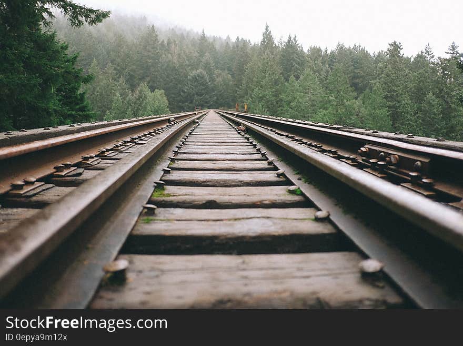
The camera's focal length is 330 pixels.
I'd like the distance from the camera to the point at x=208, y=280. A rough figure will do.

That's 65 centimetres.

i need the depth for the weathered wooden plank @ x=246, y=284
A rough figure will do.

It's about 65 centimetres away.

What depth would a depth sensor at the camera report for the point at x=393, y=262? A rough figure will do.

Its depth is about 66 centimetres.

I need the actual distance from the weathered wooden plank @ x=246, y=284 to the point at x=393, y=262, not the on-screen one. A rough figure will do.

Close to 29 centimetres.

